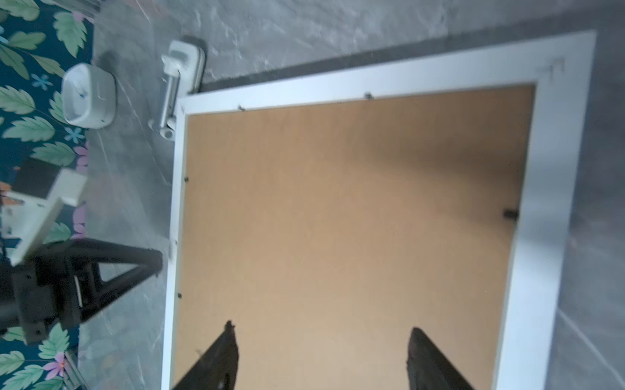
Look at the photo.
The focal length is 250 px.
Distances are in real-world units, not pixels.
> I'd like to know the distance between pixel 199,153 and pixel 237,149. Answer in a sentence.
The distance separating pixel 199,153 and pixel 237,149 is roughly 7.2 centimetres.
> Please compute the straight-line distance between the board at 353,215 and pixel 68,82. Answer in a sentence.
The straight-line distance between the board at 353,215 and pixel 68,82 is 56.9 centimetres.
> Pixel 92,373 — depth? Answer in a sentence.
As far as I can tell, pixel 92,373 is 52.1 centimetres from the camera.
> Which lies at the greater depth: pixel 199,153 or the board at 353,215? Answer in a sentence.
Between pixel 199,153 and the board at 353,215, the more distant from the lens is pixel 199,153.
